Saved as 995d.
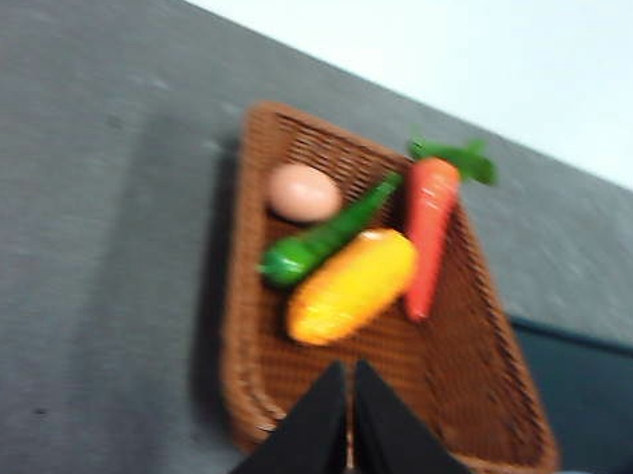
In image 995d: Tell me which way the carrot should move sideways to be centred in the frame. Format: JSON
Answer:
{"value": "left"}
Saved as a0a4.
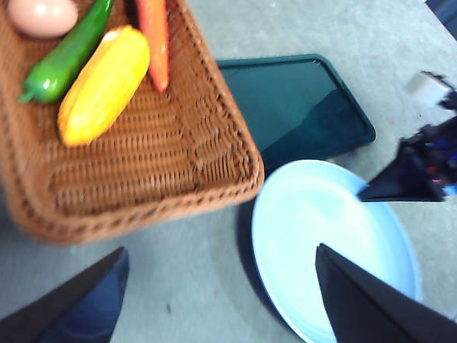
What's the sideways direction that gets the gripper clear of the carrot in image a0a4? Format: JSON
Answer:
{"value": "right"}
